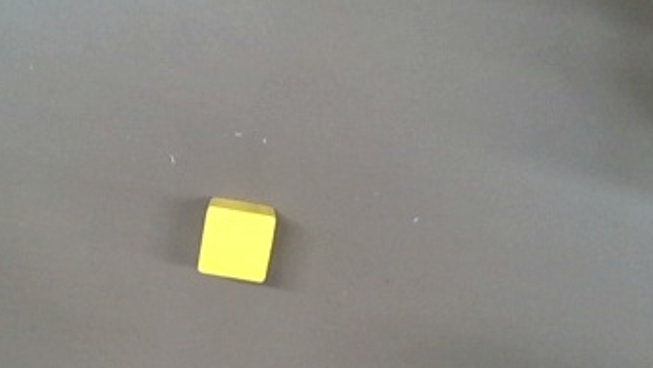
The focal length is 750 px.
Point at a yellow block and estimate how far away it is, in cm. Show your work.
Location: (237, 237)
Edge pixels: (231, 278), (243, 202)
Span in pixels = √((243 − 231)² + (278 − 202)²) = 77 px
True span ≈ 5.6 cm
Depth = focal length × true span ÷ span in pixels = 750 × 5.6 ÷ 77 = 54.5 cm
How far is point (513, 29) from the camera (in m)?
0.547
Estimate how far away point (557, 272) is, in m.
0.575
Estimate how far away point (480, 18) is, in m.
0.547
